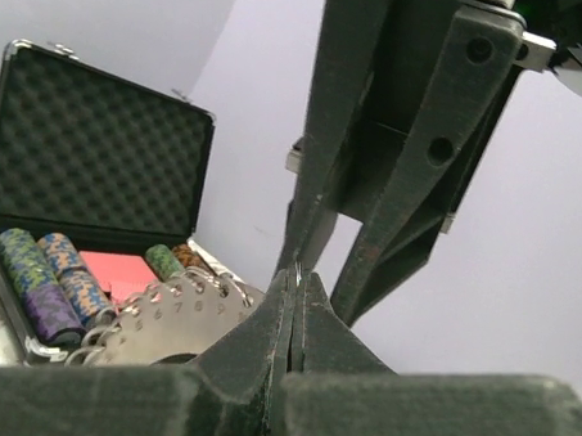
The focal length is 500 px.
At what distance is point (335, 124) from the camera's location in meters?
0.17

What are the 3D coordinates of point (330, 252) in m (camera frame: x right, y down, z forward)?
(0.069, 0.059, 0.857)

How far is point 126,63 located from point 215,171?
0.782 ft

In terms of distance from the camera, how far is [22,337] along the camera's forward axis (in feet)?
1.53

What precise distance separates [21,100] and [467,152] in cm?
57.4

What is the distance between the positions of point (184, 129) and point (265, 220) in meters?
0.23

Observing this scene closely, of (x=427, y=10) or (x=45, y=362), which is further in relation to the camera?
(x=45, y=362)

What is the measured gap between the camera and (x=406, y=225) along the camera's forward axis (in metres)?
0.17

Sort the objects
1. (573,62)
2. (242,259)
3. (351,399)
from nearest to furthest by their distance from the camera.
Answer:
(351,399)
(573,62)
(242,259)

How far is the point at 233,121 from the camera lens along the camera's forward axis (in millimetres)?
915

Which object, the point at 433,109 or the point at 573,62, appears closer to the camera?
the point at 433,109

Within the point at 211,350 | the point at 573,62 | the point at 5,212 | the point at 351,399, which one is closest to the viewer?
the point at 351,399

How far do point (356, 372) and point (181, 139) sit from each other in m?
0.71

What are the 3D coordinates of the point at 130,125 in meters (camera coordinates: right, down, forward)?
(-0.218, -0.126, 0.698)

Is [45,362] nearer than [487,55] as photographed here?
No

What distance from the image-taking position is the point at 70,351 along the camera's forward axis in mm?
466

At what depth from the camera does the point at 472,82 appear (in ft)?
0.49

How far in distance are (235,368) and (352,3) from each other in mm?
127

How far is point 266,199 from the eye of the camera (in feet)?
2.93

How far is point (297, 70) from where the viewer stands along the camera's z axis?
0.86m

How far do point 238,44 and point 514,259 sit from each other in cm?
59.1

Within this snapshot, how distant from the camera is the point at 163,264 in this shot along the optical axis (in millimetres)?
690

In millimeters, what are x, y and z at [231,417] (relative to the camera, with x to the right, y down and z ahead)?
(-5, 18, 45)
